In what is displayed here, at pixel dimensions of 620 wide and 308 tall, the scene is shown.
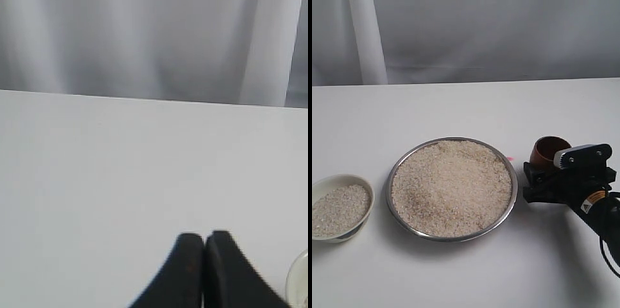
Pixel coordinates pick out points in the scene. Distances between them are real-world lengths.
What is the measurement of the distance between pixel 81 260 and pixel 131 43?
0.383 m

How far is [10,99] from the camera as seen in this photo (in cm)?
67.2

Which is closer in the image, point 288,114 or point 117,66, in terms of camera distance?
point 288,114

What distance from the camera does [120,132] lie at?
1.910ft

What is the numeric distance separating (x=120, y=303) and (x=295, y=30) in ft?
1.463

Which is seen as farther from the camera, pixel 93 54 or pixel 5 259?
pixel 93 54

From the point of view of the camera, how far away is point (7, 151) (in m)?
0.554

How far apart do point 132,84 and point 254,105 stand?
0.191m

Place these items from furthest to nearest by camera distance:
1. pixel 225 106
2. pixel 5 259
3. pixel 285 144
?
pixel 225 106 → pixel 285 144 → pixel 5 259

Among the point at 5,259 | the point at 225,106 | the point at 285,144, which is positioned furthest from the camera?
the point at 225,106

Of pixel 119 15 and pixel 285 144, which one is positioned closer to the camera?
pixel 285 144

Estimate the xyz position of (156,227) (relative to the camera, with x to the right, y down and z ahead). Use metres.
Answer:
(0.002, 0.067, 0.425)

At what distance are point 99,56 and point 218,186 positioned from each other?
0.323 m

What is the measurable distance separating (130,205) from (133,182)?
0.040 meters

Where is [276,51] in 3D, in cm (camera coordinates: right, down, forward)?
(16.9, -14.2, 63.5)

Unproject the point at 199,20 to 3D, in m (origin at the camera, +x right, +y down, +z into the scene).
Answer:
(0.064, -0.187, 0.653)

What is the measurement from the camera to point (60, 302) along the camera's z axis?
0.360m

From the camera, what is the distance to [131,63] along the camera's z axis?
702 millimetres

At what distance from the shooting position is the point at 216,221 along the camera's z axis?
1.408 feet

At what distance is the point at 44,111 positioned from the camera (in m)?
0.639

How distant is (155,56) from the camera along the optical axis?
694 millimetres

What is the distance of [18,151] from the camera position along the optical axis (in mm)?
551

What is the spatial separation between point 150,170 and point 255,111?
19.8 centimetres
